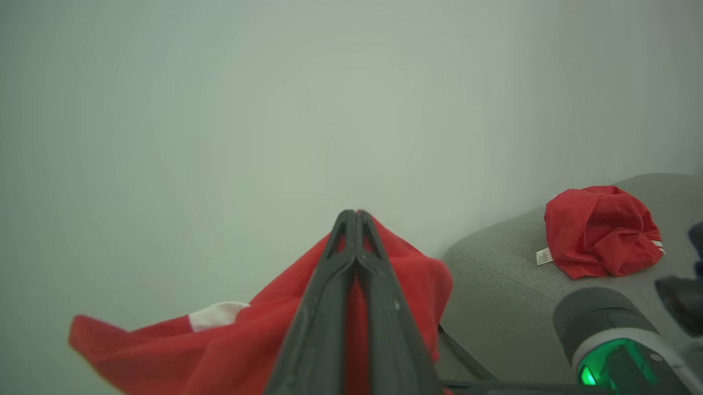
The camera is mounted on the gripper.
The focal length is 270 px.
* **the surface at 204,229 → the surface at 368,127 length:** 37.5 centimeters
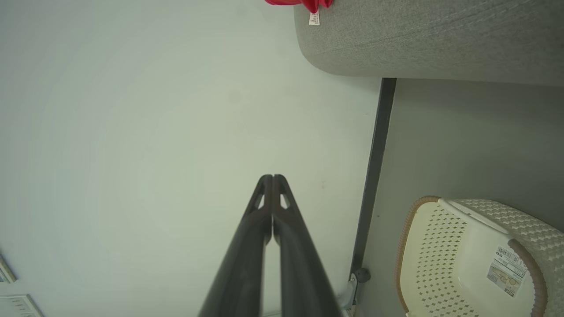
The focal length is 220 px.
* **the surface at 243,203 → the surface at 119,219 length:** 37.0 centimeters
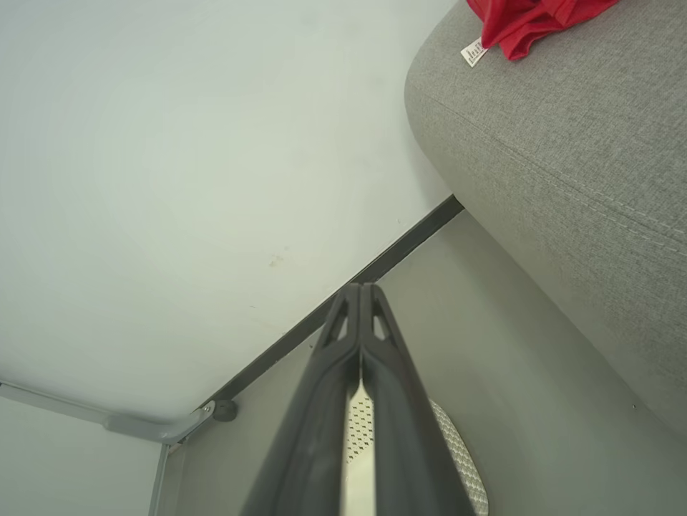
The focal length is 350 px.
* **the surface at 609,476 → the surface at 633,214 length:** 35.4 centimeters
